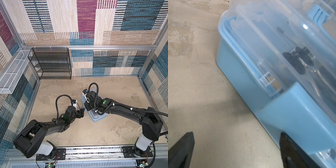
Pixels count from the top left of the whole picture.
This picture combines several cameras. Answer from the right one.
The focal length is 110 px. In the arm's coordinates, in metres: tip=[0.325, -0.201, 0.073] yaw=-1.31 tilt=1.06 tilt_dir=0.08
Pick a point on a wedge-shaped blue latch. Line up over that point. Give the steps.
Wedge-shaped blue latch: pixel (295, 117)
Where the gripper would land: (221, 143)
Offset right in the image ~ 0.041 m
Offset up in the image ~ 0.013 m
Image right, in the arm's axes = (cos(yaw), sin(yaw)) = (cos(-1.31), sin(-1.31)) = (0.258, -0.966)
Image up, in the arm's axes = (-sin(yaw), cos(yaw)) = (0.966, 0.258)
Move = offset right * image right + offset up * image up = 0.041 * (0.258, -0.966) + 0.013 * (0.966, 0.258) = (0.023, -0.036) m
Target = tip + move = (0.325, -0.201) + (0.023, -0.036) = (0.348, -0.237) m
Distance to move = sqrt(0.023**2 + (-0.036)**2) = 0.043 m
Lined up before the move (within 0.02 m)? 0.043 >= 0.02, so no
